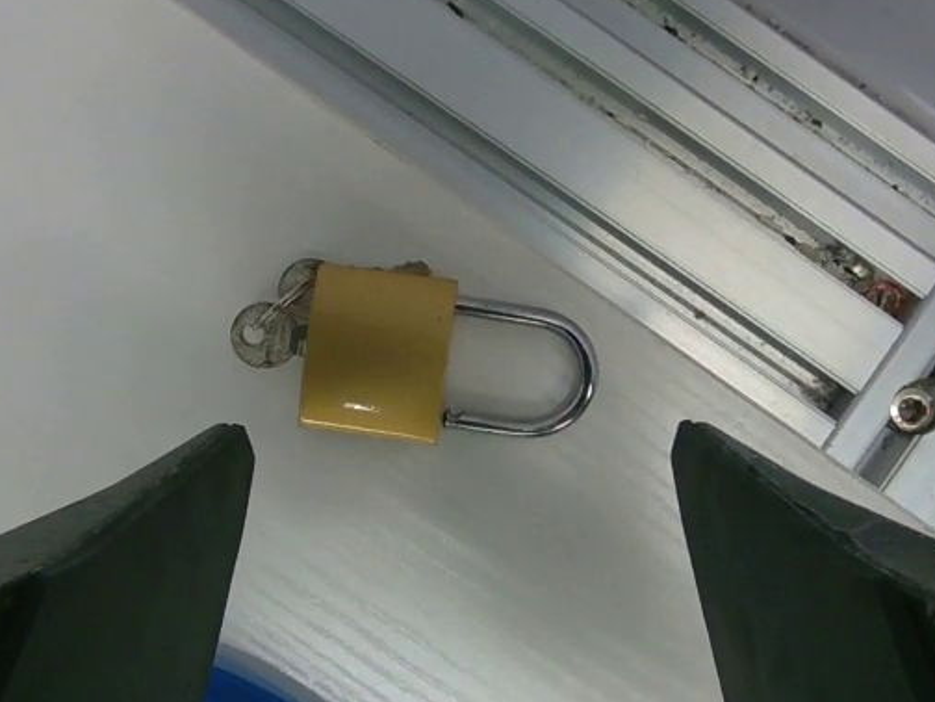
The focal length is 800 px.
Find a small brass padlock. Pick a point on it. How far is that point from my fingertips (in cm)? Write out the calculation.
Where the fingertips would meet: pixel (460, 438), depth ≈ 15.0 cm
Small brass padlock: pixel (366, 318), depth ≈ 17.5 cm
Ahead = object depth − fingertip depth = 17.5 − 15.0 = 2.5 cm
Right of the fingertips ≈ -2.1 cm
Down from the fingertips ≈ -2.3 cm
Distance = √(ahead² + right² + down²) = √(2.5² + (-2.1)² + (-2.3)²) = 4.0 cm
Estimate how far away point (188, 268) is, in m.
0.189
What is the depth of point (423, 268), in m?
0.186
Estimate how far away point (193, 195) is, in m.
0.188
